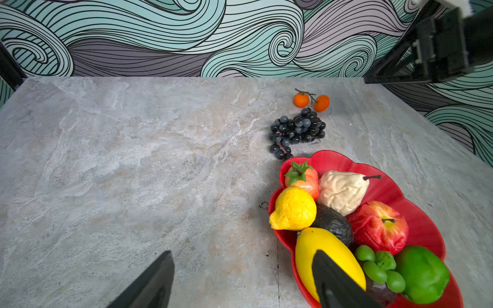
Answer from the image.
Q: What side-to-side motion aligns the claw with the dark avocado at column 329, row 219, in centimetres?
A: 11.9 centimetres right
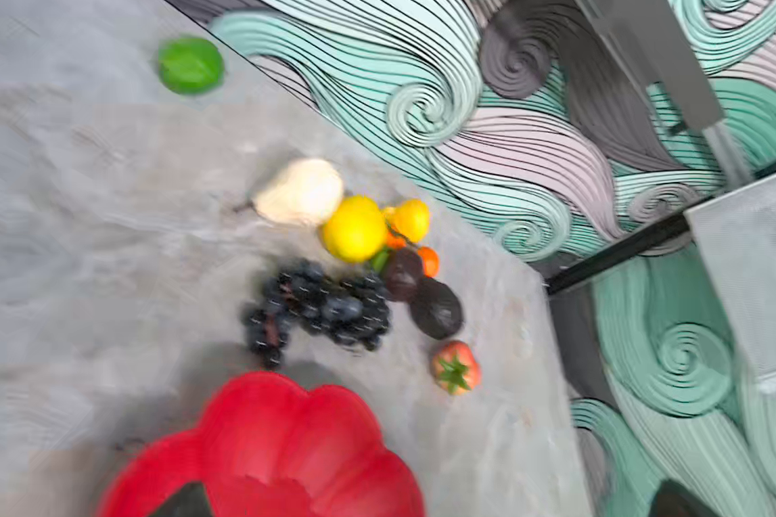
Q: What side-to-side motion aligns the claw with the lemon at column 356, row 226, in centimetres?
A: 8.3 centimetres left
